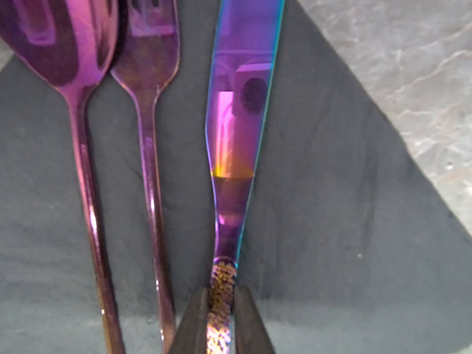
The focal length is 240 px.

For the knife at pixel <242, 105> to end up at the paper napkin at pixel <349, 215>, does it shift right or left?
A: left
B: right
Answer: B
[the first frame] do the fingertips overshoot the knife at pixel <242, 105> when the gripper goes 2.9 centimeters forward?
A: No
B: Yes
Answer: B
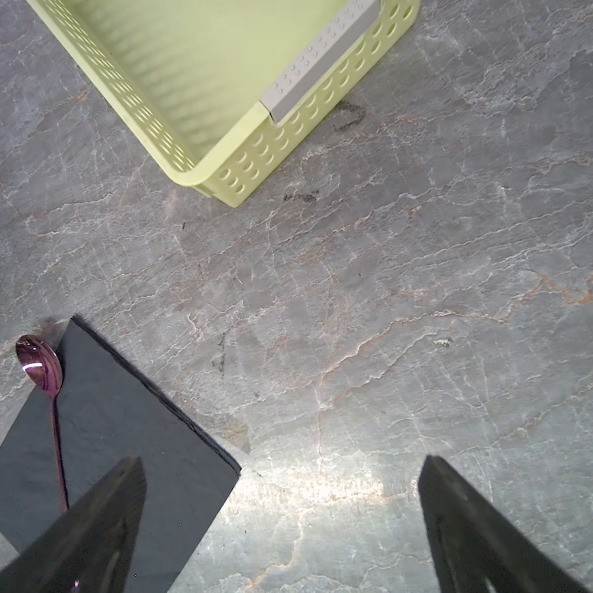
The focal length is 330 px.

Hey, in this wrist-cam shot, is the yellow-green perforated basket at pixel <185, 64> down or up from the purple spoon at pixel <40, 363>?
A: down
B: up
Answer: B
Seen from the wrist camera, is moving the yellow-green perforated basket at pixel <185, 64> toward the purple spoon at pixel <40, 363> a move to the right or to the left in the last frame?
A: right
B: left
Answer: B
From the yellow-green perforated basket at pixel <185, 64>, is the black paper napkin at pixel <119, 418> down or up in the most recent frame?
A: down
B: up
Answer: A
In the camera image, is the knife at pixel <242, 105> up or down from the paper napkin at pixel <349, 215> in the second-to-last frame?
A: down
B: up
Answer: B
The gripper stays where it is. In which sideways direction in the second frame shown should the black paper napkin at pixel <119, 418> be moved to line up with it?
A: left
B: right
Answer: B
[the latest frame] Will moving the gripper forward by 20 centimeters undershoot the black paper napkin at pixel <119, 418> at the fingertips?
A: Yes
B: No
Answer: B
